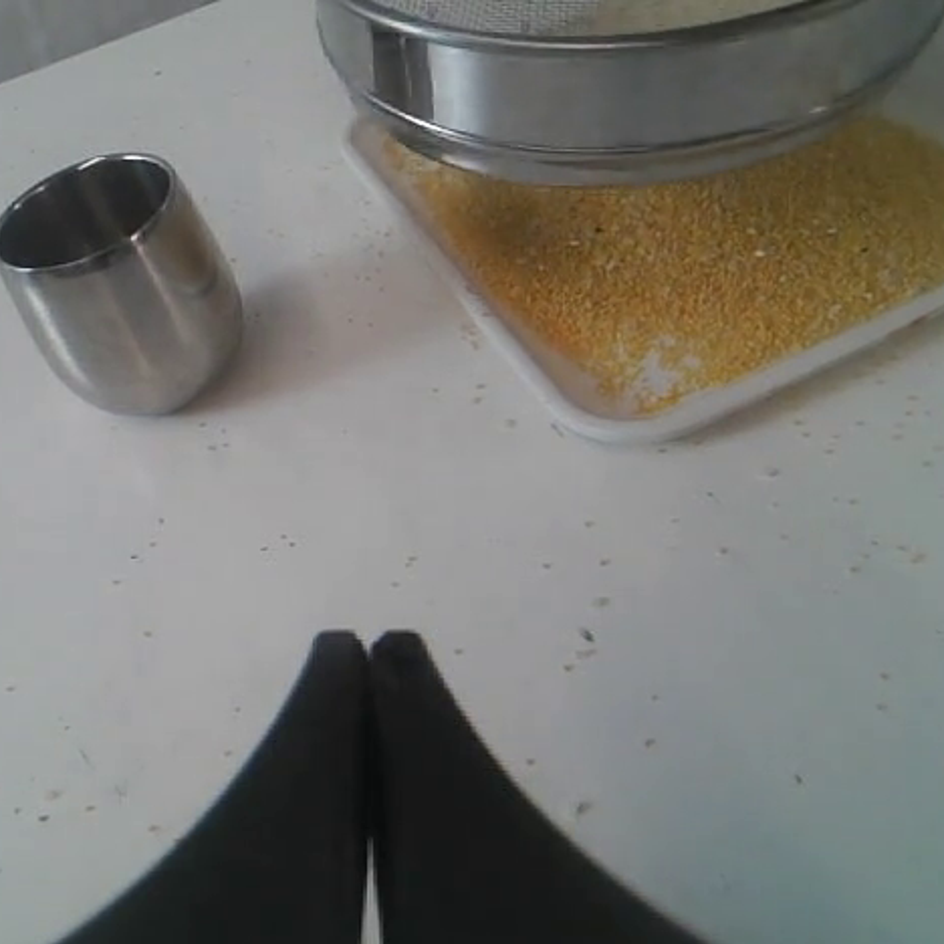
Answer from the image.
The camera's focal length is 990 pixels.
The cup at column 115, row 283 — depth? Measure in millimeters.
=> 320 mm
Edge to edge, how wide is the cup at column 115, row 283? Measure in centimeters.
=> 7.0 cm
